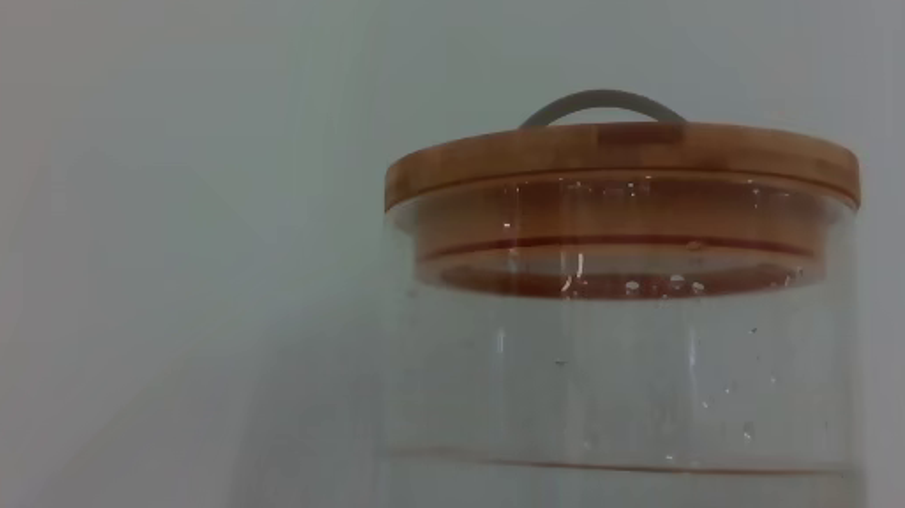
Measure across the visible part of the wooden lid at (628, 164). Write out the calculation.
Physical size: about 13.1 cm
Edge pixels: (392, 166), (858, 164)
Size in pixels = sqrt((858 - 392)^2 + (166 - 164)^2) = 466 px
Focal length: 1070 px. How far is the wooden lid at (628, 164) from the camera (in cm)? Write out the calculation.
Depth = focal length * physical size / size in pixels = 1070 * 13.1 / 466 = 30.1 cm
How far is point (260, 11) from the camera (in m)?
0.456
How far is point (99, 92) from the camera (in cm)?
44.0
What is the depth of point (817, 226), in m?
0.297
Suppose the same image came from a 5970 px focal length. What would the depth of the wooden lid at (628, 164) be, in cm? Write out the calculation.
Depth = focal length * physical size / size in pixels = 5970 * 13.1 / 466 = 167.8 cm
